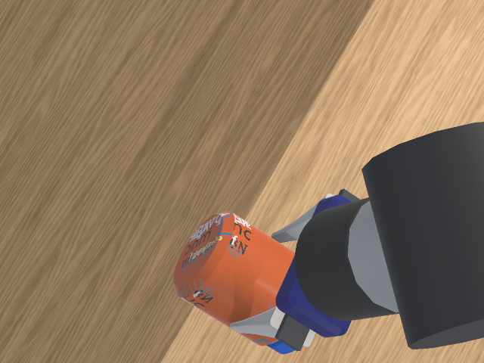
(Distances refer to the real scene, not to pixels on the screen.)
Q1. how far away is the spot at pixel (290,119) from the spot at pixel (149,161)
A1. Approximately 0.24 metres

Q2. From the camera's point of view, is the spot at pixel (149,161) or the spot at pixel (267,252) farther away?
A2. The spot at pixel (149,161)

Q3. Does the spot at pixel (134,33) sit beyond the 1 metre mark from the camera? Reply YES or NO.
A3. YES

